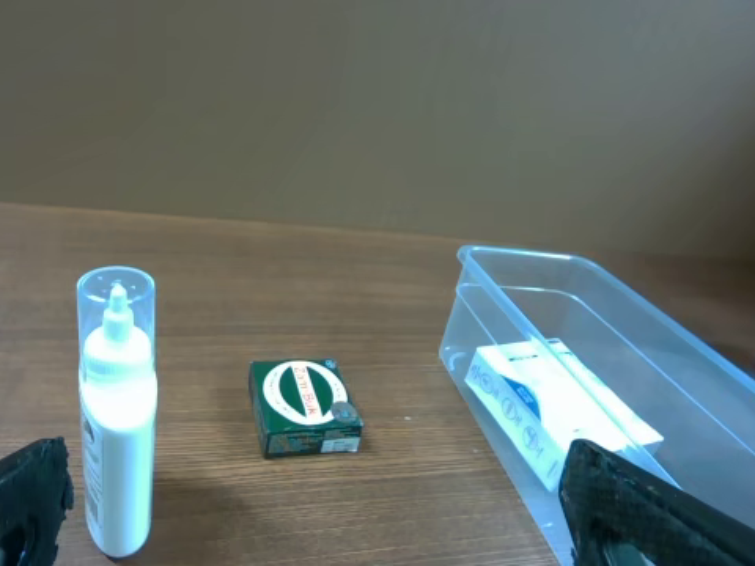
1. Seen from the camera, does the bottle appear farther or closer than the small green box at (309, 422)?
Closer.
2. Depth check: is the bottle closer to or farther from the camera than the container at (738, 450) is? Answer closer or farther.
Closer.
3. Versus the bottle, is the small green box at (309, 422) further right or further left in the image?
Right.
